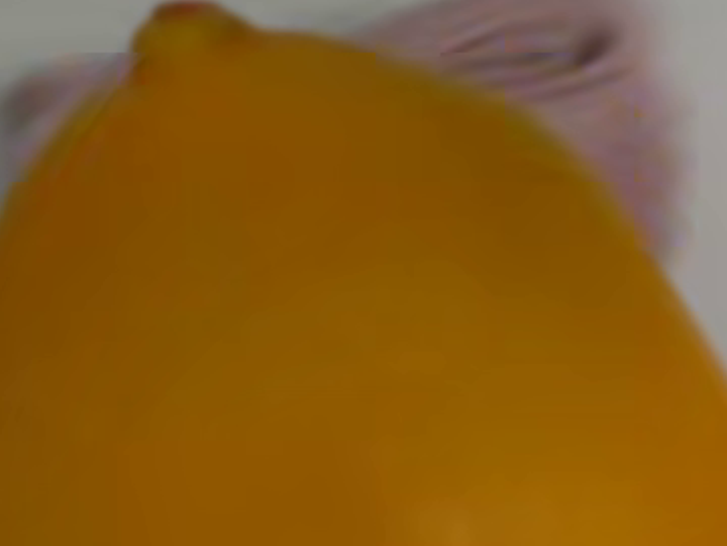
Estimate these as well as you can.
Would you say the point at (639, 158) or the point at (324, 11) is farther from the camera?
Answer:
The point at (324, 11)
What's the camera's distance to the point at (622, 122)?
Answer:
0.33 m
Along the viewing direction, how far away is the point at (463, 23)?
Answer:
0.33 m
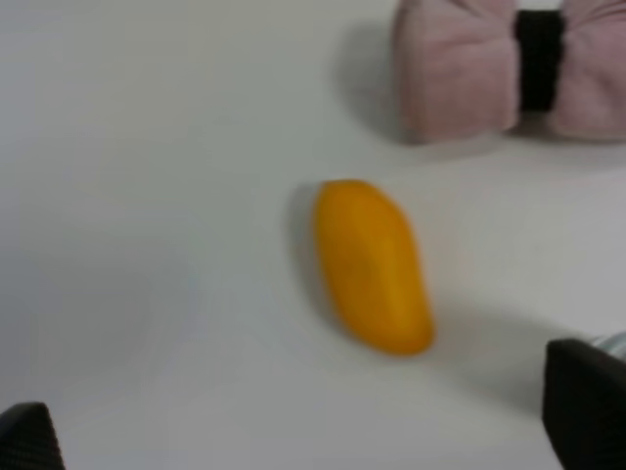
Would you say the point at (188, 398) or the point at (361, 279) is farther from the camera?
Answer:
The point at (188, 398)
What's the camera's distance to the point at (110, 296)?
Answer:
0.48 m
Along the viewing direction, how far away is the point at (510, 454)?
Answer:
0.39 m
